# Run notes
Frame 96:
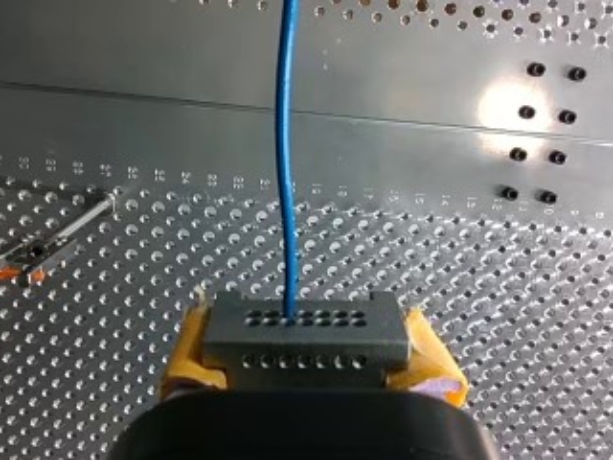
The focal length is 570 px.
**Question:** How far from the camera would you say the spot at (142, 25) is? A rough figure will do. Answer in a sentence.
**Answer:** I'd say 406 mm.

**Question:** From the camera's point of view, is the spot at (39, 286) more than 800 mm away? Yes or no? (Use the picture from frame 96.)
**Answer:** no

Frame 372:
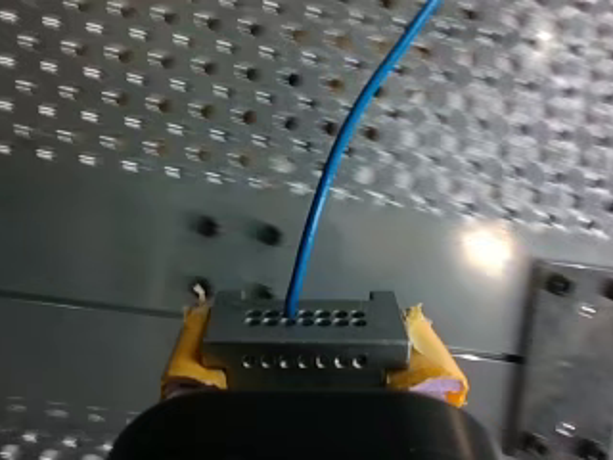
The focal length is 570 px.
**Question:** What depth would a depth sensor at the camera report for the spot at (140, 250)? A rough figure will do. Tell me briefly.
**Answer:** About 277 mm from the camera.

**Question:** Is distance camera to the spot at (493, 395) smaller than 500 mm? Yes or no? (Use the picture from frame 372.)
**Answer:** yes

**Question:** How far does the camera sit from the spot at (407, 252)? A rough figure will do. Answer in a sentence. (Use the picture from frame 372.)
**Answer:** It's roughly 281 mm from the lens.

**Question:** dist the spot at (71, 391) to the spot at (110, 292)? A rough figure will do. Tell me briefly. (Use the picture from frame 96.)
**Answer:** Estimated: 100 mm.

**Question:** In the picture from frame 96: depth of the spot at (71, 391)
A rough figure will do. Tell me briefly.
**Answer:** 484 mm, roughly.

